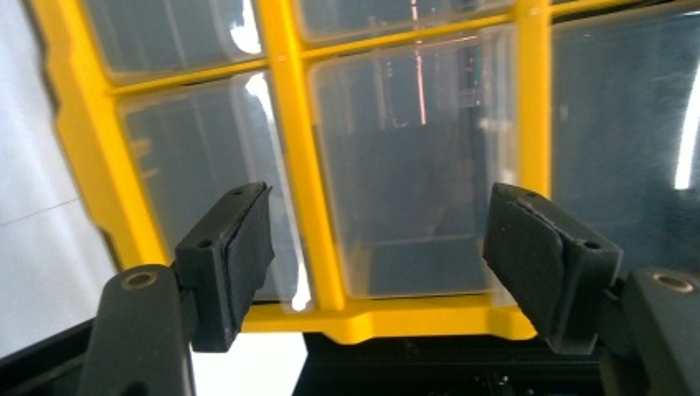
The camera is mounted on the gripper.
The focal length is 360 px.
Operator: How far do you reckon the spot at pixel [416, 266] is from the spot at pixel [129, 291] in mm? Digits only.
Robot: 129
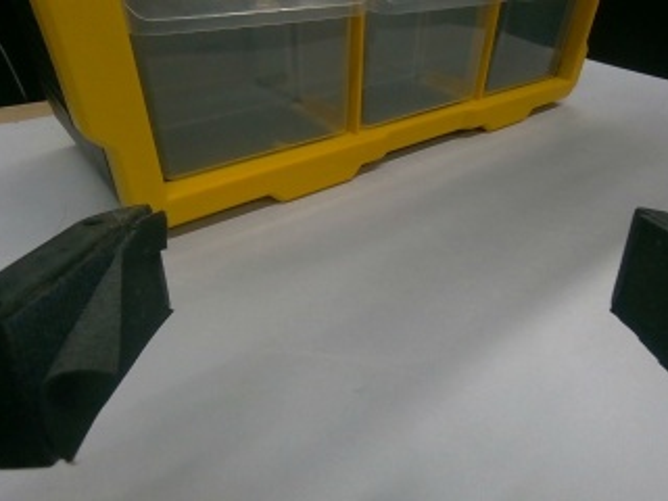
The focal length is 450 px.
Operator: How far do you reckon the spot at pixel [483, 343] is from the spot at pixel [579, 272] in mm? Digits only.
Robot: 77
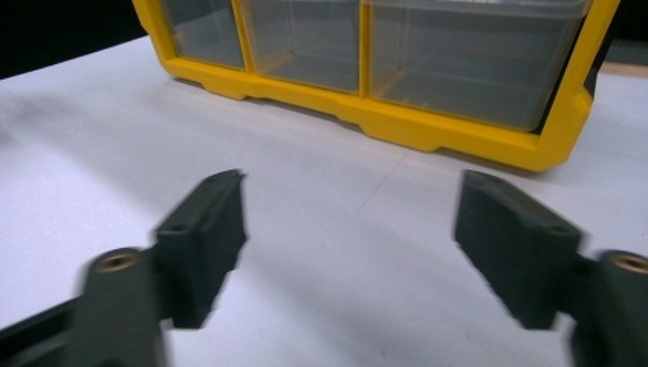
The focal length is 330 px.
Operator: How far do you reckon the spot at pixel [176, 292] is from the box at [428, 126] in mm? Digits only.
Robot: 190
